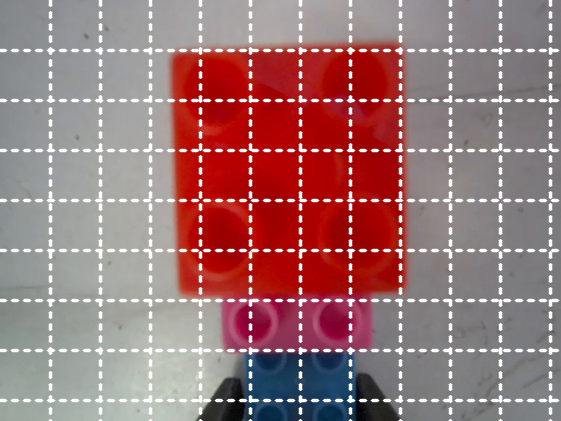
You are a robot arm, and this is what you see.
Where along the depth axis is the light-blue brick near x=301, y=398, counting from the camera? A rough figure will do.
roughly 8 centimeters
